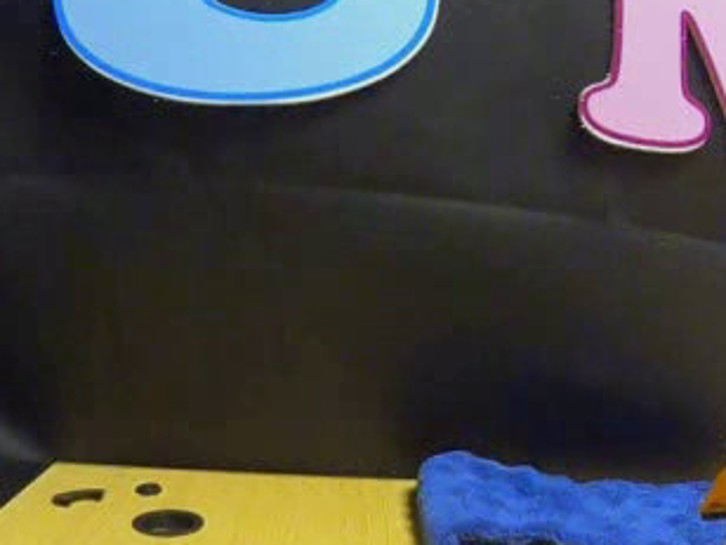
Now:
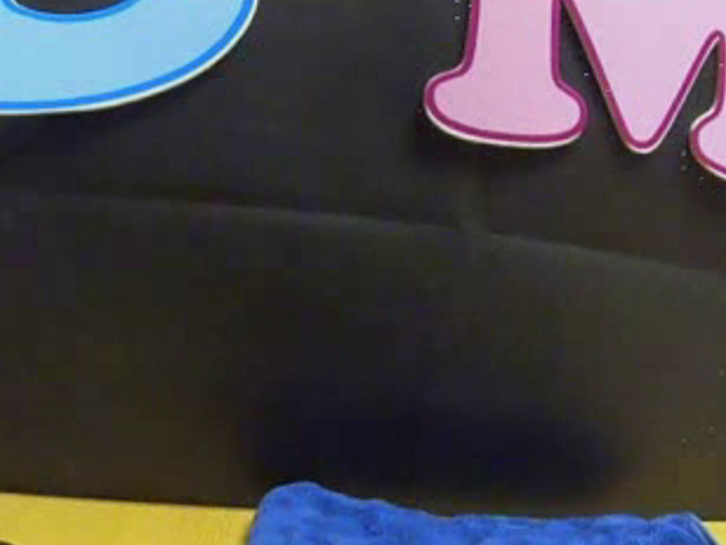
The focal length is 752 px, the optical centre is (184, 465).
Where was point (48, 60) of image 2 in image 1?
[247, 55]
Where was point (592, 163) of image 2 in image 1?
[714, 167]
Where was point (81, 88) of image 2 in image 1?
[279, 83]
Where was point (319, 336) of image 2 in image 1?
[481, 317]
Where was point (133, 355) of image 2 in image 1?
[310, 333]
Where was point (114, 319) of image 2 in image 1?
[295, 299]
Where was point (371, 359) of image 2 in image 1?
[525, 339]
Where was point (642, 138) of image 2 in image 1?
out of view
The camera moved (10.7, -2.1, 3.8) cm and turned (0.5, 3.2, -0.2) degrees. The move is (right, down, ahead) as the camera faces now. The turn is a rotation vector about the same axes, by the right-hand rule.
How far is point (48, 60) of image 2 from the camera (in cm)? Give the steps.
In image 1: (247, 55)
Lens distortion: too large to triangulate
Depth by eye ≈ 43.6 cm
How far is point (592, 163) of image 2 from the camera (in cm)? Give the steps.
In image 1: (714, 167)
Lens distortion: too large to triangulate
Depth by eye ≈ 43.7 cm
